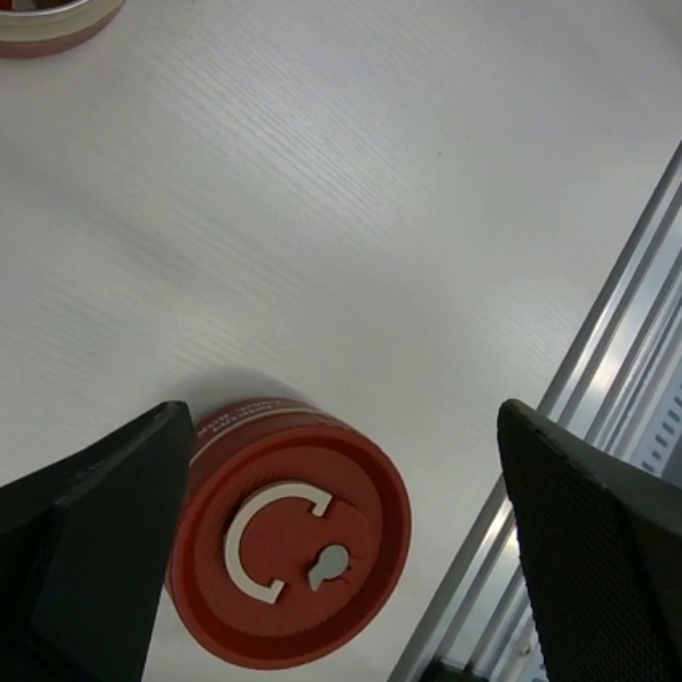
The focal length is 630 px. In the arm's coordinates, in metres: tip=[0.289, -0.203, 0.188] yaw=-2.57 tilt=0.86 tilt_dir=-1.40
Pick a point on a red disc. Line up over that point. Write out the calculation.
Red disc: pixel (296, 521)
Spot straight below the gripper: (194, 343)
Gap right in the picture ≈ 0.031 m
Gap up in the picture ≈ -0.075 m
Picture right, in the arm's axes = (cos(yaw), sin(yaw)) = (cos(-2.57), sin(-2.57)) = (-0.841, -0.541)
Picture up, in the arm's axes = (-sin(yaw), cos(yaw)) = (0.541, -0.841)
Move = gap right × picture right + gap up × picture up = 0.031 × (-0.841, -0.541) + (-0.075) × (0.541, -0.841) = (-0.067, 0.046) m
New position = tip + move = (0.289, -0.203) + (-0.067, 0.046) = (0.222, -0.157) m
Length of the move = √((-0.067)² + 0.046²) = 0.081 m
Lined up already (within 0.02 m)? 0.081 ≥ 0.02, so no
